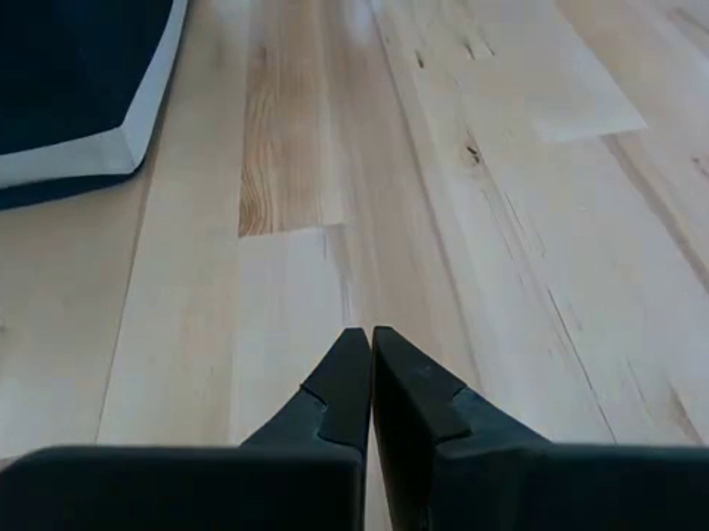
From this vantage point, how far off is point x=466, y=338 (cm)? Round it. 16 cm.
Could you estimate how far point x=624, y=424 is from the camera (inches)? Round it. 5 in.
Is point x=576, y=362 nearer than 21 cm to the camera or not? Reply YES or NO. YES.
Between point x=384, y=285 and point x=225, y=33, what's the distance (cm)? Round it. 22 cm.
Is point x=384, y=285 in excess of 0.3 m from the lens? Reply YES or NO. NO.
